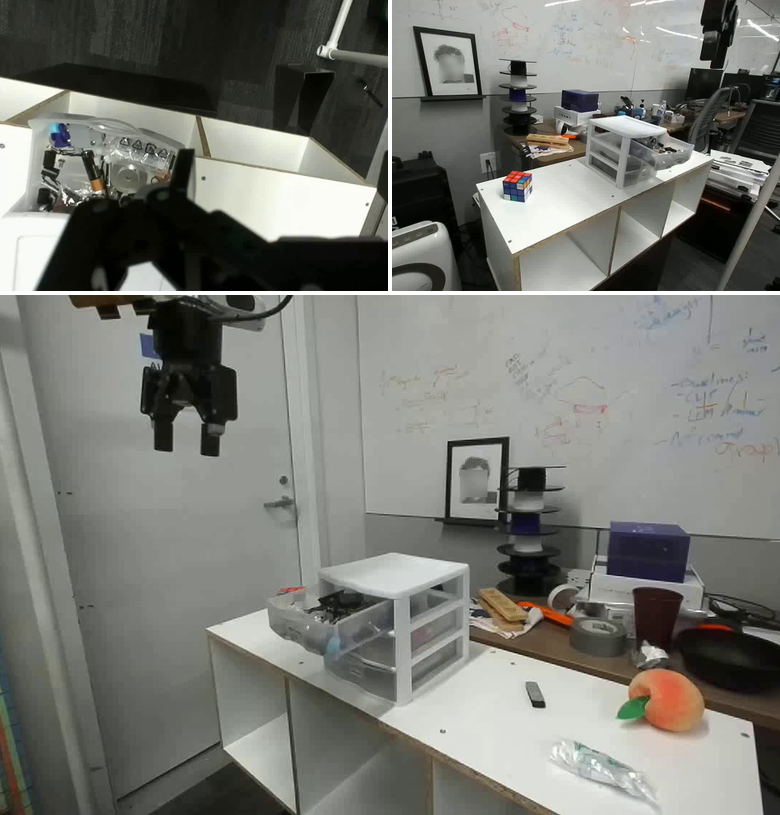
1. which of the drawer seen at (113, 125) and the surface at (383, 4) does the camera see from farther away
The surface at (383, 4)
2. In terms of distance from the camera, does the surface at (359, 244) exceed the surface at (298, 159)? Write 1 for yes and 0 for no.
0
3. Checking: how far is the surface at (283, 204) from the surface at (359, 244) in cm?
50.2 cm
4. What is the distance between the camera and the surface at (68, 260) in cm?
8.8 cm
